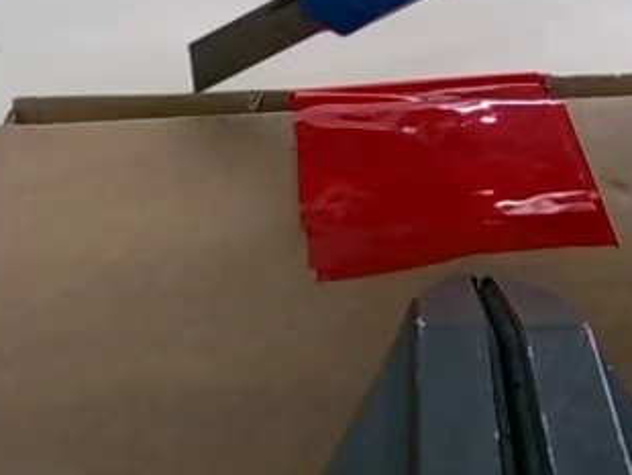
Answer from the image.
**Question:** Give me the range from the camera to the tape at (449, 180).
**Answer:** 14 centimeters

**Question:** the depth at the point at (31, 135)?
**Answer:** 15 centimeters

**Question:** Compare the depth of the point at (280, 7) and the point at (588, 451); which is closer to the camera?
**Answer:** the point at (588, 451)

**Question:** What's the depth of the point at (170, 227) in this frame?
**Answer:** 13 centimeters

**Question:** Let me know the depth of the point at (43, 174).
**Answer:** 14 centimeters

